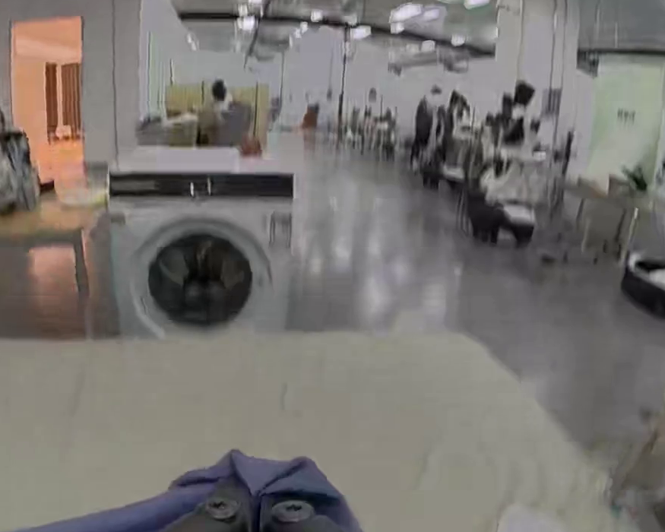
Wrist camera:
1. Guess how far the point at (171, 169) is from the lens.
1.2 meters
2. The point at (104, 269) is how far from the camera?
1.3 meters
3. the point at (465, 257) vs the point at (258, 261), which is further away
the point at (465, 257)
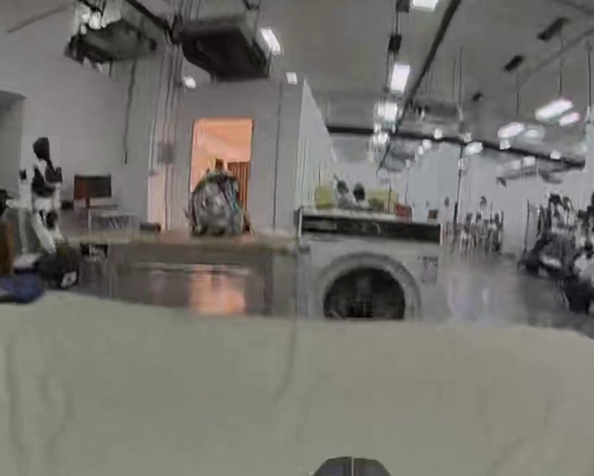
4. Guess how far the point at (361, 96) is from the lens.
7.8 meters
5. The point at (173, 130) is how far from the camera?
6.5 meters
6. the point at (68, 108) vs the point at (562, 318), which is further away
the point at (68, 108)
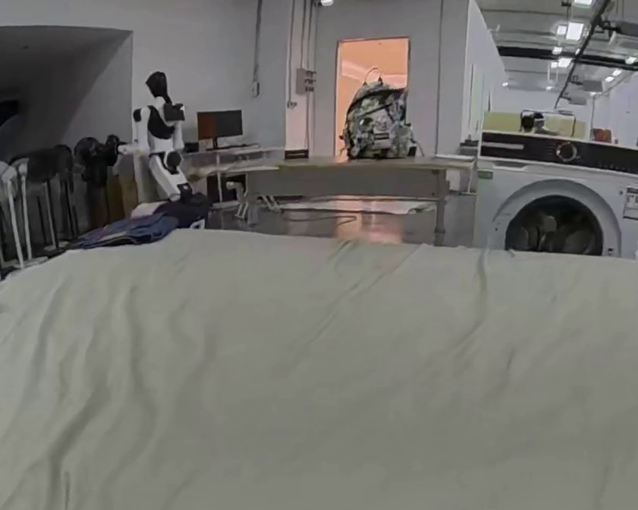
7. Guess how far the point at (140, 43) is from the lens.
4.8 meters
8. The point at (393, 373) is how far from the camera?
0.4 meters
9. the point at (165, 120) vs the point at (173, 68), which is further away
the point at (173, 68)
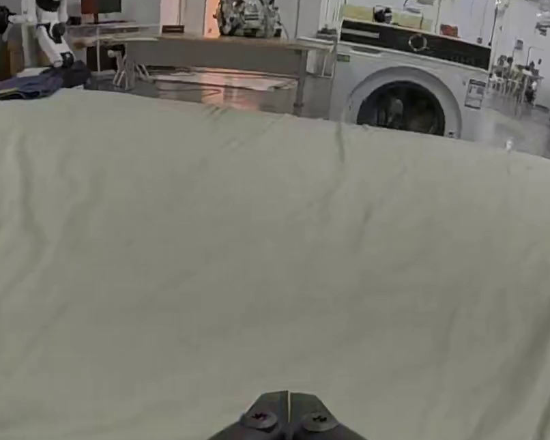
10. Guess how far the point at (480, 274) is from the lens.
0.4 meters
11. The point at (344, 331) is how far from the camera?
0.3 meters
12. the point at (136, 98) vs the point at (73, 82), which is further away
the point at (73, 82)
